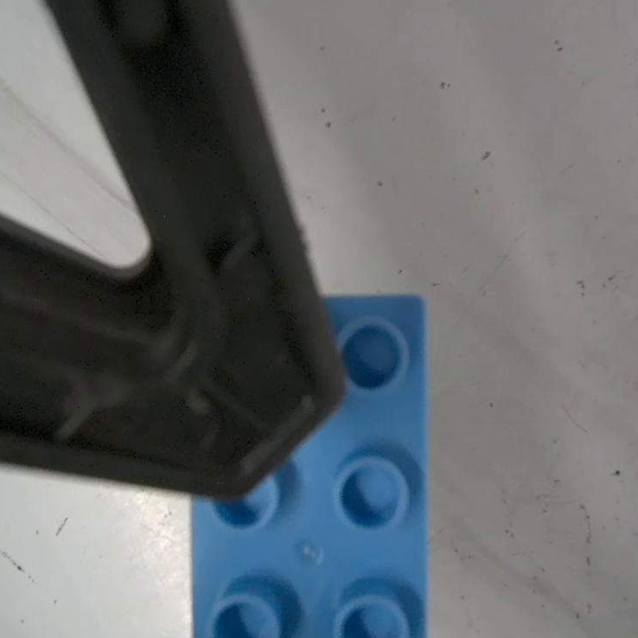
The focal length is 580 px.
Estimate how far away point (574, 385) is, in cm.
17.3
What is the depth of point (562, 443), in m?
0.173
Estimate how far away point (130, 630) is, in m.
0.180
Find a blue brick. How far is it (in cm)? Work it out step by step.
Pixel: (309, 555)
Edges: (192, 553), (425, 553)
Apparent size = 425 - 192 = 233 px
Real size: about 3.0 cm
Distance = focal length * real size / apparent size = 580 * 3.0 / 233 = 7.5 cm
